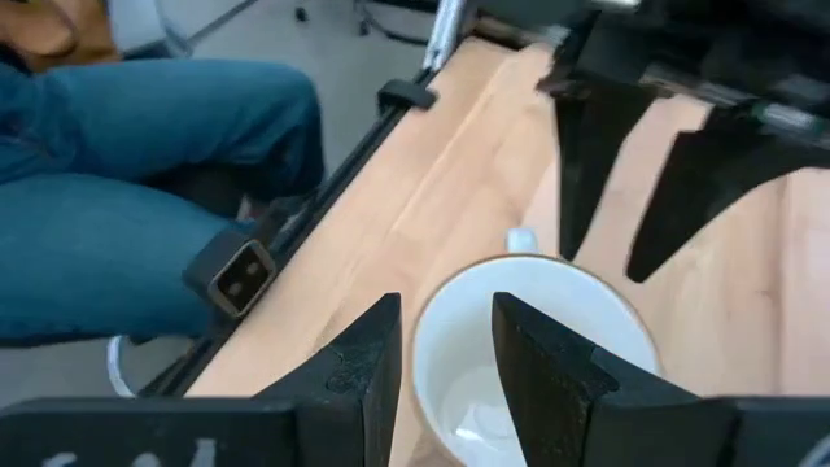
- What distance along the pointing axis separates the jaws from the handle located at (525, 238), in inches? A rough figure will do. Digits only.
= 8
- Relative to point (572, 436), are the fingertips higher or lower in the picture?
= higher
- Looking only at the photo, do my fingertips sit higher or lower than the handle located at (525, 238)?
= lower
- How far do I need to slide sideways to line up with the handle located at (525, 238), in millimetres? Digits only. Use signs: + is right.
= 78
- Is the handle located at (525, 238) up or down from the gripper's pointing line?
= down
